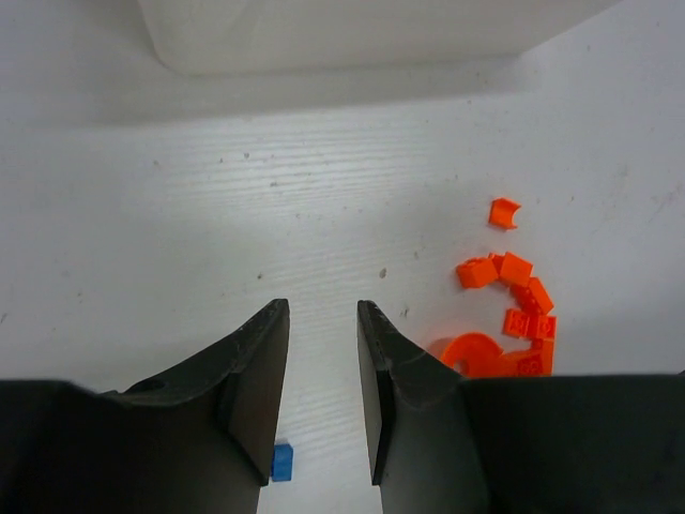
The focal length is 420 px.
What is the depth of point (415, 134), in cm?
25.3
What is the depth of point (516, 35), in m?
0.24
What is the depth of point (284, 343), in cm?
14.4
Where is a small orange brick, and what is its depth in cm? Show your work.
Location: (476, 273)
Edges: (460, 281), (493, 264)
Span in the image = sqrt((493 - 460)**2 + (281 - 264)**2) = 37 px
Actual span ~ 2.2 cm
Distance from the camera = focal length * actual span / span in the image = 420 * 2.2 / 37 = 25.0 cm
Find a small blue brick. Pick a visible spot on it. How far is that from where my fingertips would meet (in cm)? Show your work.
Where the fingertips would meet: at (328, 308), depth ~ 14.9 cm
Small blue brick: at (282, 463), depth ~ 21.0 cm
Forward = object depth - fingertip depth = 21.0 - 14.9 = 6.1 cm
Right of the fingertips ~ -2.6 cm
Down from the fingertips ~ 8.5 cm
Straight-line distance = sqrt(forward**2 + right**2 + down**2) = sqrt(6.1**2 + (-2.6)**2 + 8.5**2) = 10.8 cm
